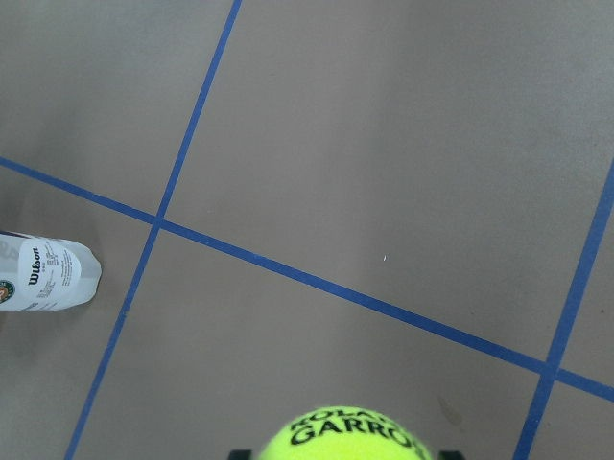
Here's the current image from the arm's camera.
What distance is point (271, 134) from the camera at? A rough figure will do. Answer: Around 455 mm.
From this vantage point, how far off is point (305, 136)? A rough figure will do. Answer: Close to 442 mm.
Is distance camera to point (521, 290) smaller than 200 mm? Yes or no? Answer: No.
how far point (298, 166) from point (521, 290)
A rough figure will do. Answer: Somewhere around 229 mm.
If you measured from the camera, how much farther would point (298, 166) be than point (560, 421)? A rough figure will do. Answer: Point (298, 166) is 101 mm farther back.
